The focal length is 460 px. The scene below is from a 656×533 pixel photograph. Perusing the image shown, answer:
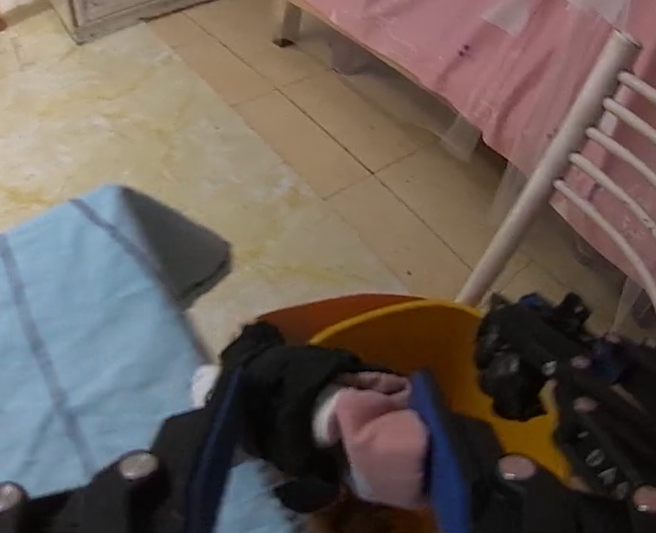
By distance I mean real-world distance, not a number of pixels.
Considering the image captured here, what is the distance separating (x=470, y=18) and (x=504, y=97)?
23.4 centimetres

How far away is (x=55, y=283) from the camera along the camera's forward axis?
227 millimetres

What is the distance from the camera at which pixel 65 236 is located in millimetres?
245

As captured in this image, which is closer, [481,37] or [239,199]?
[481,37]

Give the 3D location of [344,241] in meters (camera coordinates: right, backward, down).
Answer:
(0.045, -1.222, -0.067)

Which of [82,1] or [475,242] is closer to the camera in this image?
[475,242]

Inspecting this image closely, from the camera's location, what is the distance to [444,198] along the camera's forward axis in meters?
1.35

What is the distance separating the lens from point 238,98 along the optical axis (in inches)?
58.91

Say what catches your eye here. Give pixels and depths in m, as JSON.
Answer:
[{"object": "yellow bin", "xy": [432, 344], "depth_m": 0.414}]

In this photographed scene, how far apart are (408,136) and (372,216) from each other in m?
0.39

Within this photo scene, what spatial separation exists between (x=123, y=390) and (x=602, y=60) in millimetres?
466

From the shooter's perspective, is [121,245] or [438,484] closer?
[438,484]

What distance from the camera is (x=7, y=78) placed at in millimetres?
1486

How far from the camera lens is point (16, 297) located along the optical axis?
0.718 feet

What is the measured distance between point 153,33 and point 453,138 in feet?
4.41

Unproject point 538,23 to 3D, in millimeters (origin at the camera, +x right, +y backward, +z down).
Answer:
(515, -942, -596)

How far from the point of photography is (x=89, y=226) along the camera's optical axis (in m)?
0.25

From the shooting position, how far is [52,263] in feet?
0.77
